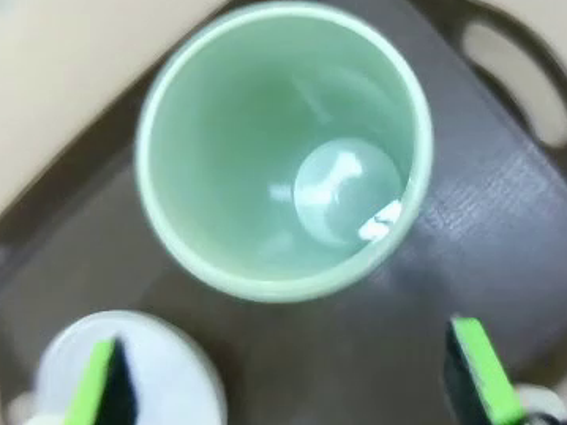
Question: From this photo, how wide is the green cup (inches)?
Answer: 3.5

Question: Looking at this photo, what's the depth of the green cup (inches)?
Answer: 10.4

